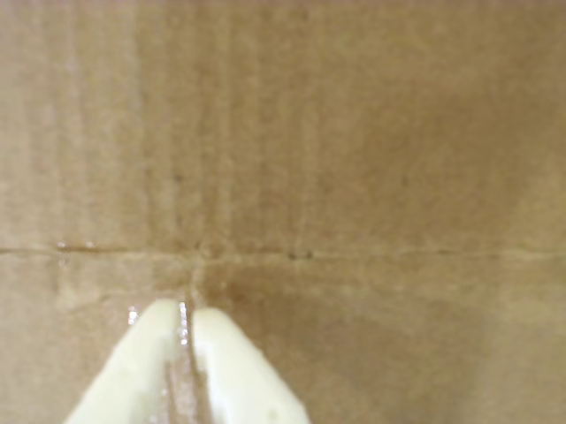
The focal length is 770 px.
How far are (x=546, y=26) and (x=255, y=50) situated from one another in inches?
1.62

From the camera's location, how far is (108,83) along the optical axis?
0.342 feet

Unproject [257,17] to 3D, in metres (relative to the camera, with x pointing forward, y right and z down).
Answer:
(0.105, -0.004, -0.026)

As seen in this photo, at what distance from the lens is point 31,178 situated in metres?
0.107

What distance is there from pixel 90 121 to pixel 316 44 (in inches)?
1.30

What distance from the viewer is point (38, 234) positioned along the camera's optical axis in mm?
109

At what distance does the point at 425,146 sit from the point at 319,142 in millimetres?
15

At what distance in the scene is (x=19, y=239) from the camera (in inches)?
4.31

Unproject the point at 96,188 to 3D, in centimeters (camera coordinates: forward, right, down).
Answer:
(10.5, -2.6, -0.2)

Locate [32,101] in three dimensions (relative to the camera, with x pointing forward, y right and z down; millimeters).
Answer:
(105, -35, -14)

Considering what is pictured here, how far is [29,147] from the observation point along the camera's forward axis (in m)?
0.106

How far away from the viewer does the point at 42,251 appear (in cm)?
10.9

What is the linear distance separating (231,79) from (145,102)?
12mm

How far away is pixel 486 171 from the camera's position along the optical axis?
106mm

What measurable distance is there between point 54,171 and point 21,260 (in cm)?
1.4

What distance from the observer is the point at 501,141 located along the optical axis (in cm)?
10.7

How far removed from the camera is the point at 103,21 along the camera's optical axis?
10.4 centimetres
